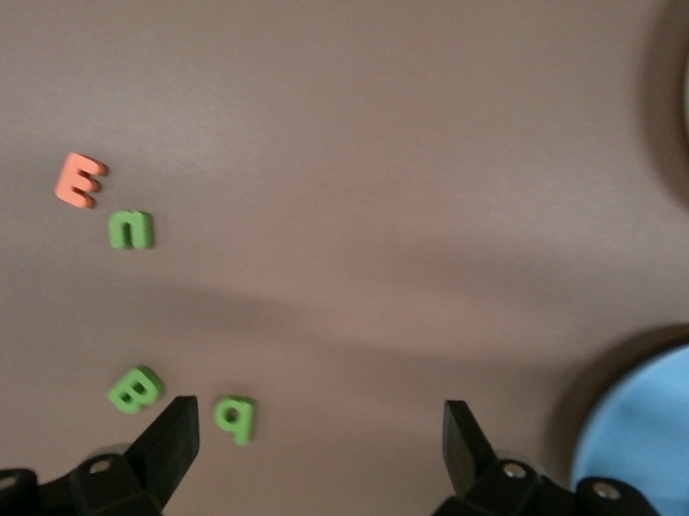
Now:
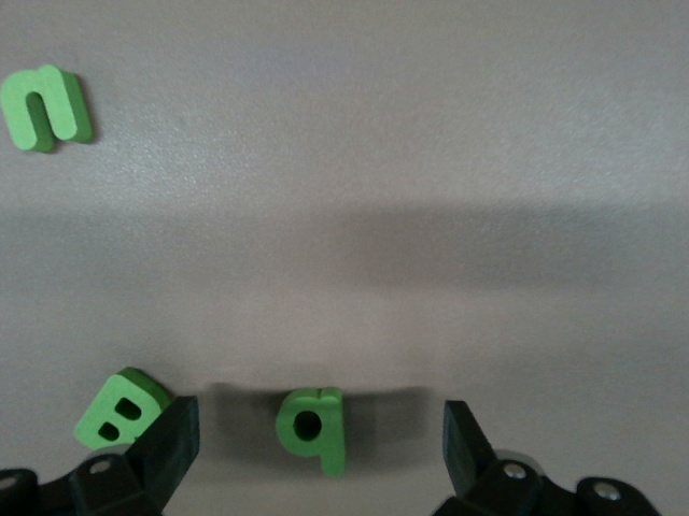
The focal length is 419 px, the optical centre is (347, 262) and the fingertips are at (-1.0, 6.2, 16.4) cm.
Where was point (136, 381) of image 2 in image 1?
[145, 373]
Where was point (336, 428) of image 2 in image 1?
[246, 419]
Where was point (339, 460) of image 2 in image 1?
[246, 436]
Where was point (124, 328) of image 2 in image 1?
[144, 343]
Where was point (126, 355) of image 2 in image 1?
[142, 358]
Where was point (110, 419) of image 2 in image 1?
[128, 392]
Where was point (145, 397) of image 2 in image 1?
[149, 383]
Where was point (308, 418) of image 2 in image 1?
[233, 412]
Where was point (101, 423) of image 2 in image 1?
[123, 392]
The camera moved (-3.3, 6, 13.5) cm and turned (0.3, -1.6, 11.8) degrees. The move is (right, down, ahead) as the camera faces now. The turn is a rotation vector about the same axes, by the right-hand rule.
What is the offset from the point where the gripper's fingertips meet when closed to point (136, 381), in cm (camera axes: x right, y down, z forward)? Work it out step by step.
Same point in image 1: (145, 373)
Lens distortion: small
Without the rotation = (145, 373) rotated by (-0.3, 1.6, -11.8) degrees = (186, 411)
Disparity in x = 186 - 136 = 50 px
Pixels from centre = 186 - 347 = -161 px
Depth = (focal length * move right - pixels from centre * move ahead) / disparity = (419 * (-3.3) - (-161) * 13.5) / 50 = (-1382.7 - (-2173.5)) / 50 = 790.8 / 50 = 15.8 cm
Right of the camera = (x - centre x) * depth / focal length = (136 - 347) * 15.8 / 419 = -8.0 cm
Down from the camera = (y - centre y) * depth / focal length = (381 - 262) * 15.8 / 419 = 4.5 cm
Offset = (right, down, depth) - fingertips = (-8.0, 4.5, 15.8) - (-1.0, 6.2, 16.4) = (-7.0, -1.7, -0.6) cm
If I closed now, would that point be between the fingertips? no
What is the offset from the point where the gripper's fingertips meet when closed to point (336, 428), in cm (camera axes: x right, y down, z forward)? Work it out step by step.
Same point in image 1: (246, 419)
Lens distortion: small
Without the rotation = (246, 419) rotated by (-0.3, 1.6, -11.8) degrees = (292, 437)
Disparity in x = 292 - 336 = -44 px
Pixels from centre = 292 - 347 = -55 px
Depth = (focal length * move right - pixels from centre * move ahead) / disparity = (419 * (-3.3) - (-55) * 13.5) / (-44) = (-1382.7 - (-742.5)) / (-44) = -640.2 / (-44) = 14.6 cm
Right of the camera = (x - centre x) * depth / focal length = (336 - 347) * 14.6 / 419 = -0.4 cm
Down from the camera = (y - centre y) * depth / focal length = (428 - 262) * 14.6 / 419 = 5.8 cm
Offset = (right, down, depth) - fingertips = (-0.4, 5.8, 14.6) - (-1.0, 6.2, 16.4) = (0.6, -0.4, -1.8) cm
If I closed now, would that point be between the fingertips? yes
